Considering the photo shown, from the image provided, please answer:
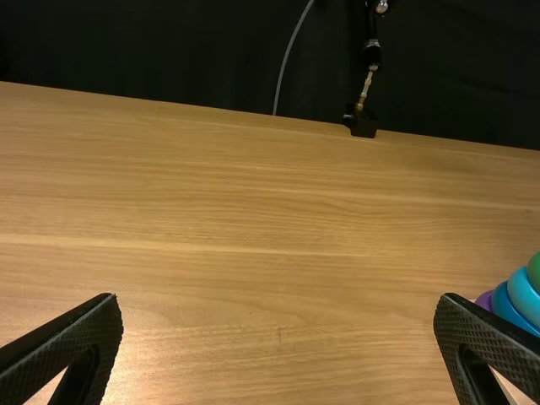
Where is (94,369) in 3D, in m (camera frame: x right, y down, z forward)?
(-0.038, 0.036, 0.069)

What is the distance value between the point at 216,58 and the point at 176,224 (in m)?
0.422

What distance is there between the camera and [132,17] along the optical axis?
0.577 metres

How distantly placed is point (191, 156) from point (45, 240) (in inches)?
7.95

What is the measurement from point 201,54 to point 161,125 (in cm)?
21.0

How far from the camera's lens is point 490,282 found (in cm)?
34.1

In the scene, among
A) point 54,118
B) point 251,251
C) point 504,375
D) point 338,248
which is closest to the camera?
point 504,375

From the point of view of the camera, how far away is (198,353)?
0.744 feet

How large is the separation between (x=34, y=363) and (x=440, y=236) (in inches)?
16.27

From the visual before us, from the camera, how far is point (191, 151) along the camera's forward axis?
0.450 m

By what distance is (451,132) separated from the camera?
78.0 centimetres

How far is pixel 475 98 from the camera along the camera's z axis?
735 millimetres

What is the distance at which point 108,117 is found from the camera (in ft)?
1.593

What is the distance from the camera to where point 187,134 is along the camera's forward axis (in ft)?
1.598

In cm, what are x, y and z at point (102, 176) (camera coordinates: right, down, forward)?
(-19.1, -2.7, 36.8)

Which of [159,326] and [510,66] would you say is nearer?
[159,326]

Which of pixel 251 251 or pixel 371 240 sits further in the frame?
pixel 371 240

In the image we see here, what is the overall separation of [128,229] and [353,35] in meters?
0.544

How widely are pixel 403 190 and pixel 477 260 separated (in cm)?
13.7

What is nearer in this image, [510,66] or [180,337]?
[180,337]

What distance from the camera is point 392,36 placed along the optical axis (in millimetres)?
656

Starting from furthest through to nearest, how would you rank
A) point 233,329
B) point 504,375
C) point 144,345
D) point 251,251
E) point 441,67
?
point 441,67
point 251,251
point 233,329
point 144,345
point 504,375

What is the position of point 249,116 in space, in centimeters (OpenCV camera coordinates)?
(-4.1, -14.8, 58.3)
